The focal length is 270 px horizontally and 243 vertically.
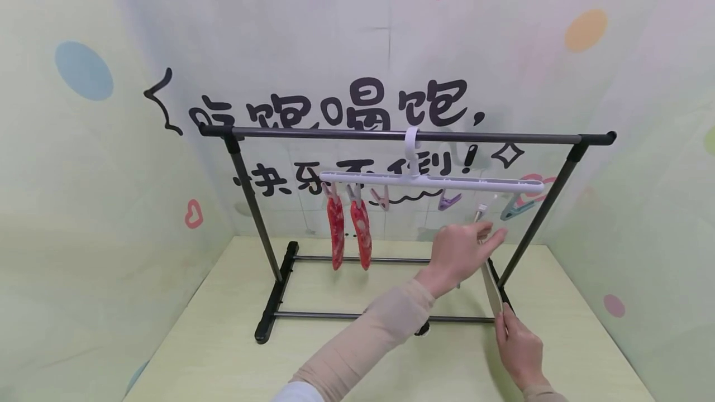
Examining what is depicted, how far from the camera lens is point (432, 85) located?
1.726 ft

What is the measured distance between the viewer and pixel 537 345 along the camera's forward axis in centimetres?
46.4

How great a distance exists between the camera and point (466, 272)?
37.3 cm

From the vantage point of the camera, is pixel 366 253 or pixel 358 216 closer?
pixel 358 216

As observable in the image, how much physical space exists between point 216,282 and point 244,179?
1.404ft

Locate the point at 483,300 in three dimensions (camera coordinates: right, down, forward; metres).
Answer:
(0.294, 0.284, 0.674)

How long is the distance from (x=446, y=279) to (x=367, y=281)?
39.8 cm

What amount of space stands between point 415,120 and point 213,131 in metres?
0.38

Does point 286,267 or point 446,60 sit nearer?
point 446,60

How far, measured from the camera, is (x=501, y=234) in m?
0.40

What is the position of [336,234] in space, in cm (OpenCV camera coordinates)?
(-6.7, 8.8, 59.3)

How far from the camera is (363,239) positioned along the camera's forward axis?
0.57m

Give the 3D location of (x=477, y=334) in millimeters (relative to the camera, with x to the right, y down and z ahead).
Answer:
(247, 337, 599)

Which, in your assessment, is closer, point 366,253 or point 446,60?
point 446,60

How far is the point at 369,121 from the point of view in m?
0.58

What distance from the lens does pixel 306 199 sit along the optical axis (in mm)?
751

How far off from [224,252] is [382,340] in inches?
25.40

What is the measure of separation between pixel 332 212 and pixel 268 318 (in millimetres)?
315

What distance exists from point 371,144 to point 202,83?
0.38m

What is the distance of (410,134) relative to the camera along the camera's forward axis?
403 mm

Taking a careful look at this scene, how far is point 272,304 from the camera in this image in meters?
0.65
